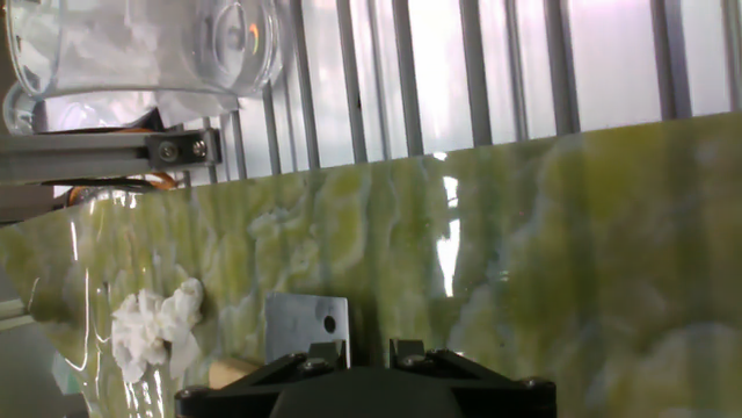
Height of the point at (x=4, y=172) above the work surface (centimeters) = 12.8
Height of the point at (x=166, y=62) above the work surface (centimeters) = 3.8
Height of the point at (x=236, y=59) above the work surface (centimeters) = 1.6
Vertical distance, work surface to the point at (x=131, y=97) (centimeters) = 1.6
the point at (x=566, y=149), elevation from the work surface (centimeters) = 0.0
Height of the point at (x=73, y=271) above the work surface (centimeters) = 1.8
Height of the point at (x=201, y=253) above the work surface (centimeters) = 0.0
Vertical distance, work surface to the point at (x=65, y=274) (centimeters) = 2.5
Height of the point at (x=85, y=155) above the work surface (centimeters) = 7.8
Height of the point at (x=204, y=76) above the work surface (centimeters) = 2.1
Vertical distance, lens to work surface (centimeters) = 21.4
